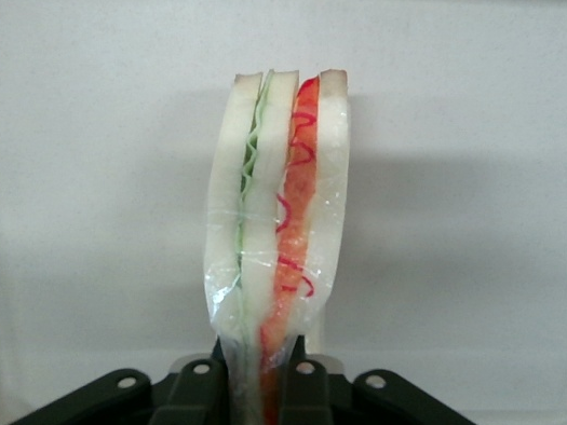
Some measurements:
What's the z-distance of the point at <424, 174> from the camera (centimetres)?
Answer:
Roughly 22.2 cm from the viewpoint.
How much distance lies between the tray near <511, 153> and the sandwich near <279, 229>, point to point (centimetres)?
Answer:
I'd say 15.5 cm.
Is the point at <113, 35> or the sandwich near <279, 229> the nearer one?
Answer:
The sandwich near <279, 229>, by the look of it.
What distance separates the tray near <511, 153> from the camera (centimetres)?
Answer:
It's about 21.9 cm away.
